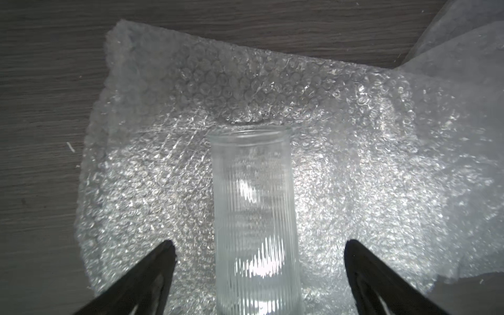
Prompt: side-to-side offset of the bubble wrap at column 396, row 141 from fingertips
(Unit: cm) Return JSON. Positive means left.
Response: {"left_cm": -13.8}

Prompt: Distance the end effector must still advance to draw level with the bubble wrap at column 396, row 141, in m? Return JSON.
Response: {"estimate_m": 0.097}

